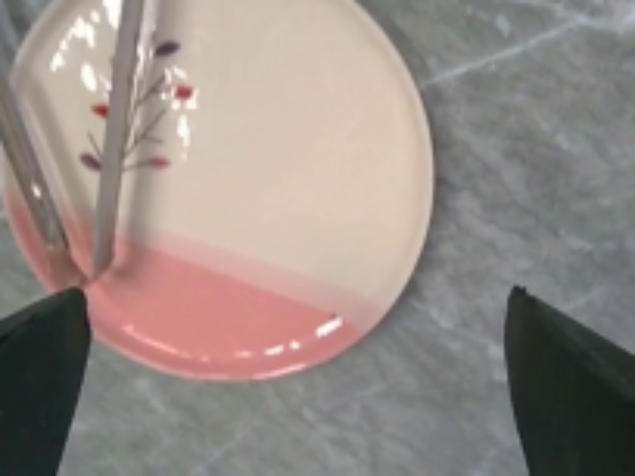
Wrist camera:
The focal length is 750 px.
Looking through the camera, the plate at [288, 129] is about 339 millimeters away.
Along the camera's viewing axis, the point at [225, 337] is 375 millimeters out.
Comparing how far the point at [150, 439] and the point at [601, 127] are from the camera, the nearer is the point at [601, 127].
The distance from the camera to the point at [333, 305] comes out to 361 millimeters.
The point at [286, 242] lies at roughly 356 millimeters from the camera.
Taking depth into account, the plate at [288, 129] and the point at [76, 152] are 105 millimeters apart.
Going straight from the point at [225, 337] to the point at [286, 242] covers 60 millimeters.
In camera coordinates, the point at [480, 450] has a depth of 385 millimeters.
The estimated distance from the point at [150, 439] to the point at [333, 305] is 136 millimeters.
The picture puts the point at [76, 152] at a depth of 358 millimeters.
